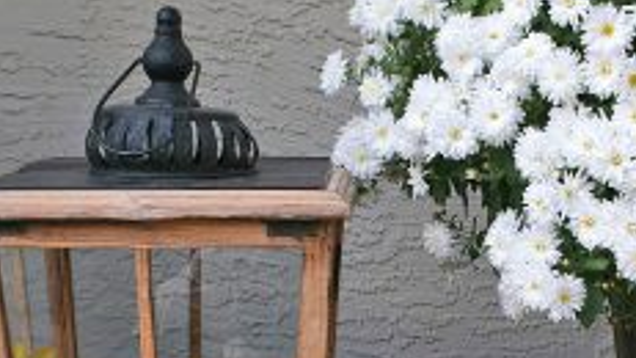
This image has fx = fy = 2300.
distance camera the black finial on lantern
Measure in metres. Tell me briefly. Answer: The depth of the black finial on lantern is 1.79 m.
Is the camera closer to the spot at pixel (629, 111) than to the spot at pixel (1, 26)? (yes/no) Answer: Yes.
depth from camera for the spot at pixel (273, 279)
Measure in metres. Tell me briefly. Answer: The spot at pixel (273, 279) appears at a camera distance of 1.75 m.
